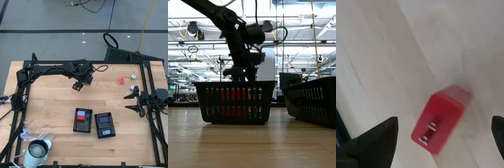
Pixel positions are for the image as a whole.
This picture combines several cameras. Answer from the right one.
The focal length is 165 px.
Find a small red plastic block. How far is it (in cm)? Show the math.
Pixel: (440, 122)
Edge pixels: (424, 107), (455, 126)
Size in the image = √((455 - 424)² + (126 - 107)²) = 36 px
Real size ≈ 2.7 cm
Depth = focal length × real size / size in the image = 165 × 2.7 / 36 = 12.4 cm
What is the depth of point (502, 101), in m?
0.15
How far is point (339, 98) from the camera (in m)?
0.23
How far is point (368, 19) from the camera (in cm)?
19.1
